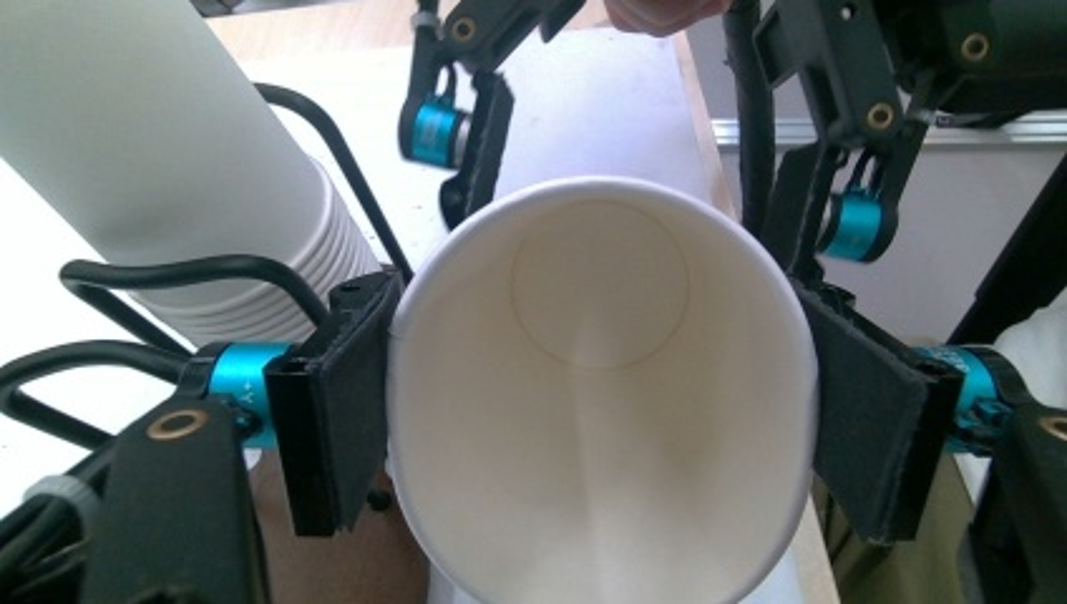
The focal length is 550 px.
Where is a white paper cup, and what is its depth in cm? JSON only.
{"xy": [602, 353], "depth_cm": 14.1}
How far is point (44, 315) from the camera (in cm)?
31.9
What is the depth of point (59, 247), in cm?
34.9
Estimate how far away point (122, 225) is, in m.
0.143
